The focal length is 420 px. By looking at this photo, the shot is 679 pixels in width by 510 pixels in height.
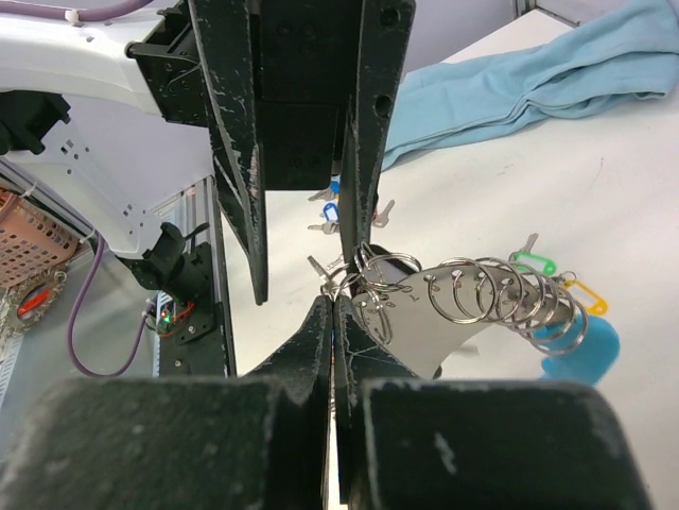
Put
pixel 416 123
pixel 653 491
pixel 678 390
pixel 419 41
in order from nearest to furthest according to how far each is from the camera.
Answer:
pixel 653 491 → pixel 678 390 → pixel 416 123 → pixel 419 41

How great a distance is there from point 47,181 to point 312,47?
16.10 inches

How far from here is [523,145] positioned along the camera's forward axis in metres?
0.587

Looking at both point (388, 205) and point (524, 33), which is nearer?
point (388, 205)

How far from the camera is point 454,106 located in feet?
2.108

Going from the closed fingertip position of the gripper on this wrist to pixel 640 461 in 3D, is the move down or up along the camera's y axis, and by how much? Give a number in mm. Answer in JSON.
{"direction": "down", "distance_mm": 153}

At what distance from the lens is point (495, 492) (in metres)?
0.029

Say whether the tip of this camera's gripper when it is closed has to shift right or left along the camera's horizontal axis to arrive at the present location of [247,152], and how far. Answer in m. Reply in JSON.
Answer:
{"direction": "left", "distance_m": 0.034}

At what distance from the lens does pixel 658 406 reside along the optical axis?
35.6 cm

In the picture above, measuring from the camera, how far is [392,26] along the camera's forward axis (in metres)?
0.157

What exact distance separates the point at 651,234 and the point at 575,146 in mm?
164

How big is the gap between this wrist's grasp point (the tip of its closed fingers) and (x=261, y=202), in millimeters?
51

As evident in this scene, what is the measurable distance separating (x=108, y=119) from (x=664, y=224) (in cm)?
87.3

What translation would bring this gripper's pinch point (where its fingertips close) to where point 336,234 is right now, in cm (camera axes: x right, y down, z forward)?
(-0.2, -5.1, 48.8)

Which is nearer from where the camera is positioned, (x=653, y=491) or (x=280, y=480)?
(x=280, y=480)

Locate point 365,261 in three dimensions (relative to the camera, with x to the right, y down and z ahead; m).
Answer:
(0.011, 0.002, 0.174)

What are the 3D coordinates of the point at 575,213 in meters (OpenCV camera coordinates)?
(0.284, -0.052, 0.493)

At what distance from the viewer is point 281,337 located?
22.39 inches

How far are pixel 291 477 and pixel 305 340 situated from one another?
56mm

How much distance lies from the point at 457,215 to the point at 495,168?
0.305ft

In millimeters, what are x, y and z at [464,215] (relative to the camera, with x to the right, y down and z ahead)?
(169, -56, 559)

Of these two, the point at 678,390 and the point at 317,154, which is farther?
the point at 678,390

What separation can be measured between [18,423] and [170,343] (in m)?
0.311

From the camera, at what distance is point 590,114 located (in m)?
0.560

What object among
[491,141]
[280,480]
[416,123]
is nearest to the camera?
[280,480]

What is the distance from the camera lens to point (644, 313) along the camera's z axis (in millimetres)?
401

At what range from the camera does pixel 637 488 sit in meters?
0.030
